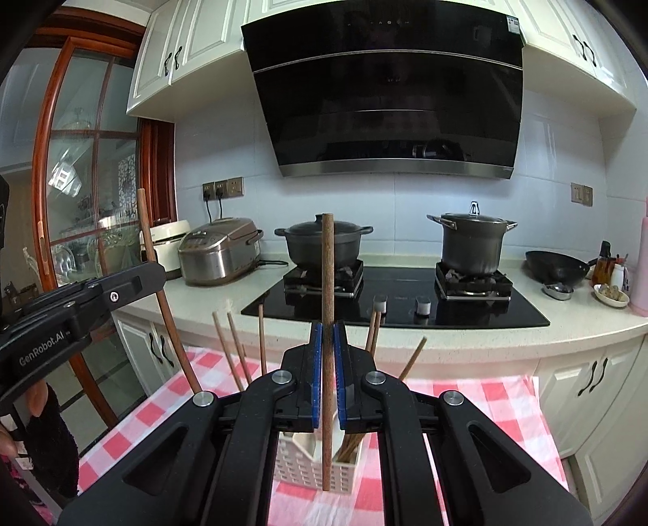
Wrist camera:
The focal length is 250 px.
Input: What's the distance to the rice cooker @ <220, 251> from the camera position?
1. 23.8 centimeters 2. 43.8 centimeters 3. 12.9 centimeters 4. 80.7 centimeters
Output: 4
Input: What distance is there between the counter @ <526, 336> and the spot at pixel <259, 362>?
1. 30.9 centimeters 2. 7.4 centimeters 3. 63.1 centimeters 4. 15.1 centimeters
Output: 3
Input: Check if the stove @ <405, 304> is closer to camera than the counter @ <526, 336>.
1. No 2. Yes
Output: 1
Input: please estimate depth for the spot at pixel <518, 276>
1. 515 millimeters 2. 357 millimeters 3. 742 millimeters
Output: 3
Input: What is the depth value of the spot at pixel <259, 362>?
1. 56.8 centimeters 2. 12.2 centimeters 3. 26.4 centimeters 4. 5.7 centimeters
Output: 1
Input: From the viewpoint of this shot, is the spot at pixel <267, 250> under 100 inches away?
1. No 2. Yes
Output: 2
